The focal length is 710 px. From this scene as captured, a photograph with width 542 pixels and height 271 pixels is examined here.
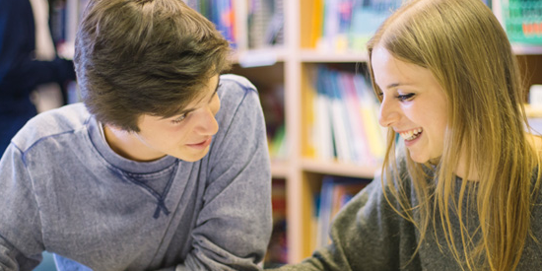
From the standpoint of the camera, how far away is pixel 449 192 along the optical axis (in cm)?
116

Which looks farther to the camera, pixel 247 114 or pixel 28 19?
pixel 28 19

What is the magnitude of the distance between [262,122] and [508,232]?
1.68ft

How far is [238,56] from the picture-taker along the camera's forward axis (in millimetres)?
2588

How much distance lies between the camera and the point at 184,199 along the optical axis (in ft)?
4.28

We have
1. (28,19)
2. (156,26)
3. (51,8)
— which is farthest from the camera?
(51,8)

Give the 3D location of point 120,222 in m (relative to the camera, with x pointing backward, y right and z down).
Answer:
(-1.28, -0.27, 0.15)

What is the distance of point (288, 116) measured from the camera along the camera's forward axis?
246cm

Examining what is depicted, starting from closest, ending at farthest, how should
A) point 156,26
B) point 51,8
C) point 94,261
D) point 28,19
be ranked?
point 156,26 → point 94,261 → point 28,19 → point 51,8

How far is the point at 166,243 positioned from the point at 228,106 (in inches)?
10.9

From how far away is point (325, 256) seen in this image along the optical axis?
4.11 feet

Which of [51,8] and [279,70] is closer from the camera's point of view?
[279,70]

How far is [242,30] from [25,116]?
839 millimetres

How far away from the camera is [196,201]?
4.34 ft

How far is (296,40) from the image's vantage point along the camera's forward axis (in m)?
2.39

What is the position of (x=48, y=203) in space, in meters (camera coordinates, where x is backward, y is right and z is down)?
(-1.25, -0.39, 0.12)

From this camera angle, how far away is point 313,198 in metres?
2.52

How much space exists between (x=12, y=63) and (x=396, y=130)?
5.63 ft

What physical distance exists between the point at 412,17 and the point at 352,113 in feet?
4.02

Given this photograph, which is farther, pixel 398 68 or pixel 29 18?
pixel 29 18

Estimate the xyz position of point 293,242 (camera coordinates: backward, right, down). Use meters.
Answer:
(-2.47, 0.08, 0.38)

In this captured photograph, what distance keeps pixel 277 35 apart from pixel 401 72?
1.48 m

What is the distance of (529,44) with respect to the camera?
5.94 ft
